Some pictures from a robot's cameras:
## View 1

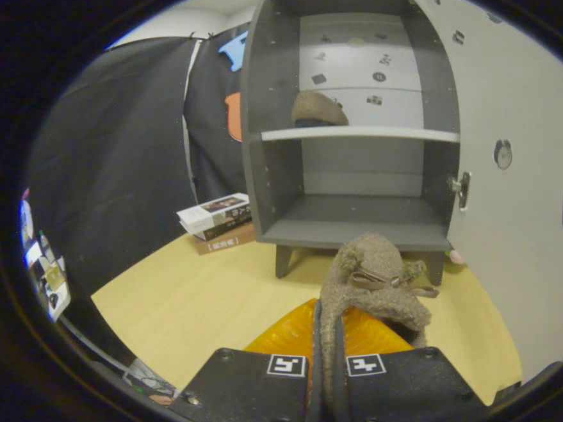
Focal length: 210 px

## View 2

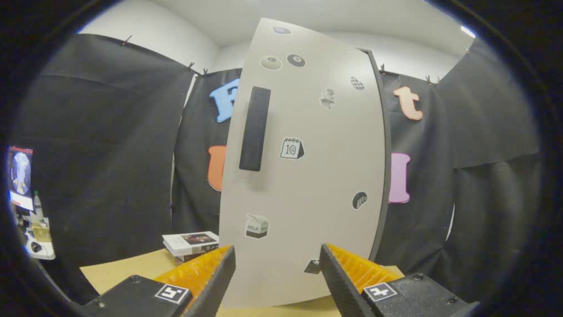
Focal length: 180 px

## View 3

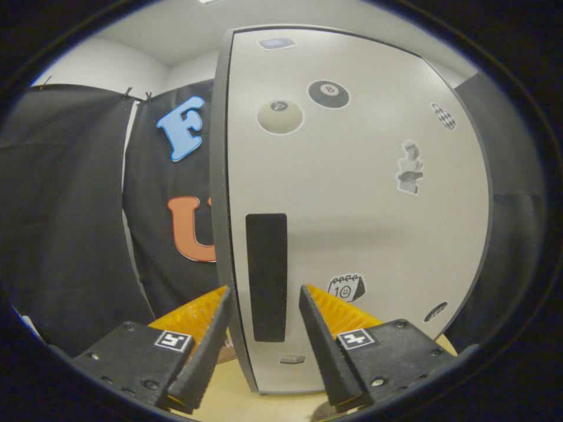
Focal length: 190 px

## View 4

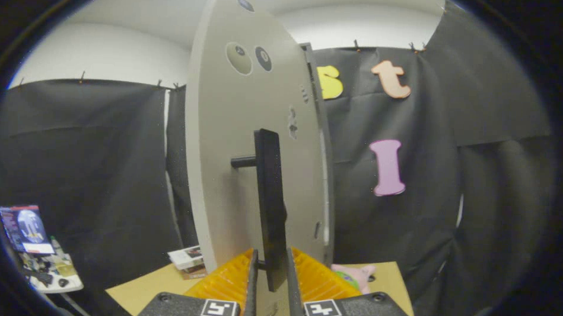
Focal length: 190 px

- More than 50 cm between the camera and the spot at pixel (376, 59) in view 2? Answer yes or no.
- yes
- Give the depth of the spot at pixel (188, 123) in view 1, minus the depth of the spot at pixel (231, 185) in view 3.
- 75.9 cm
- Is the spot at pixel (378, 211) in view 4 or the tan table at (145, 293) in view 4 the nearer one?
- the tan table at (145, 293) in view 4
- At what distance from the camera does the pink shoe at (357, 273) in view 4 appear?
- 54.4 cm
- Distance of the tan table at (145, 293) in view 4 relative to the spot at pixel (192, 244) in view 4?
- 67.9 cm
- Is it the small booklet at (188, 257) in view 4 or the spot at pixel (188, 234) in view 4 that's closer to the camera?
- the small booklet at (188, 257) in view 4
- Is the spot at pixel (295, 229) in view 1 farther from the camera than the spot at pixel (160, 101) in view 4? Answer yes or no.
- no
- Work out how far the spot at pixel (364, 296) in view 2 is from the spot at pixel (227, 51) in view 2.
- 229.9 cm
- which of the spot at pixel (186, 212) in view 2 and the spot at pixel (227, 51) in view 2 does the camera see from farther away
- the spot at pixel (227, 51) in view 2
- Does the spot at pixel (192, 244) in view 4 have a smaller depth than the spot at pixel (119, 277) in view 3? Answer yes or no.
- no
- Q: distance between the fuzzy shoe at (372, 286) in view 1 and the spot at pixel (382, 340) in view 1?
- 5.7 cm
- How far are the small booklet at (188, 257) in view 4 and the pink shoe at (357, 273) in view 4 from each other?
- 74.2 cm
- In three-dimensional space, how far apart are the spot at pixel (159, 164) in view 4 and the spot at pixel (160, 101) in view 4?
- 56.5 cm
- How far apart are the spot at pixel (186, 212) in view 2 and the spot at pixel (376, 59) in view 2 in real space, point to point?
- 185.0 cm
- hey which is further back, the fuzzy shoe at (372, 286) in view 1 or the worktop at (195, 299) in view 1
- the worktop
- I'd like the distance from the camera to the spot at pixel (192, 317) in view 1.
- 33.4 cm
